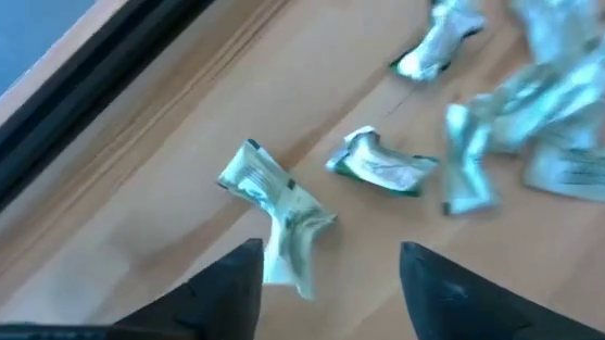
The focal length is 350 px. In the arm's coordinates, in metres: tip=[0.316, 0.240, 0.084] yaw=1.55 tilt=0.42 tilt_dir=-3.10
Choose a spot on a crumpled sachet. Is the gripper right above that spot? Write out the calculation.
Crumpled sachet: pixel (286, 266)
Where the gripper would land: (329, 244)
Error right in the image ≈ -0.021 m
Error up in the image ≈ -0.008 m
Image right, in the arm's axes = (cos(yaw), sin(yaw)) = (cos(1.55), sin(1.55)) = (0.021, 1.000)
Image up, in the arm's axes = (-sin(yaw), cos(yaw)) = (-1.000, 0.021)
Move = error right × image right + error up × image up = -0.021 × (0.021, 1.000) + (-0.008) × (-1.000, 0.021) = (0.008, -0.021) m
Target = tip + move = (0.316, 0.240) + (0.008, -0.021) = (0.324, 0.219) m
Distance to move = √(0.008² + (-0.021)²) = 0.022 m
Lined up (within 0.02 m)? 0.022 ≥ 0.02, so no
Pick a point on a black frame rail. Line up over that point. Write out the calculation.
Black frame rail: pixel (85, 98)
Where the gripper would land: (329, 244)
Error right in the image ≈ -0.128 m
Error up in the image ≈ 0.076 m
Image right, in the arm's axes = (cos(yaw), sin(yaw)) = (cos(1.55), sin(1.55)) = (0.021, 1.000)
Image up, in the arm's axes = (-sin(yaw), cos(yaw)) = (-1.000, 0.021)
Move = error right × image right + error up × image up = -0.128 × (0.021, 1.000) + 0.076 × (-1.000, 0.021) = (-0.079, -0.126) m
Target = tip + move = (0.316, 0.240) + (-0.079, -0.126) = (0.237, 0.114) m
Distance to move = √((-0.079)² + (-0.126)²) = 0.149 m
Lined up already (within 0.02 m)? 0.149 ≥ 0.02, so no
